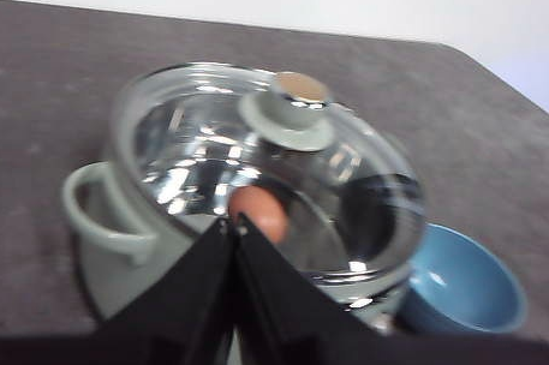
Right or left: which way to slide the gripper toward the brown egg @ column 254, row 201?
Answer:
right
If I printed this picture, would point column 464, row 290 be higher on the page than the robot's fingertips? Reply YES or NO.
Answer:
NO
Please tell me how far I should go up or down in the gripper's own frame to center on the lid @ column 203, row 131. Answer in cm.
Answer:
down by 10.1 centimetres
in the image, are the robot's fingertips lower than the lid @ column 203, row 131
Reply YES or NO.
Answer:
YES
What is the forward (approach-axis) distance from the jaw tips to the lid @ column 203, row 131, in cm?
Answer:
32.1 centimetres
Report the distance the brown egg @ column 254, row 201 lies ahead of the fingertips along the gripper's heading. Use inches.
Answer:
10.6 inches
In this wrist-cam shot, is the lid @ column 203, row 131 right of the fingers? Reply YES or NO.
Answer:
NO
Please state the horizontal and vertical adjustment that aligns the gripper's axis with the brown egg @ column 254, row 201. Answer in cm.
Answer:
right by 1.7 centimetres / down by 14.0 centimetres
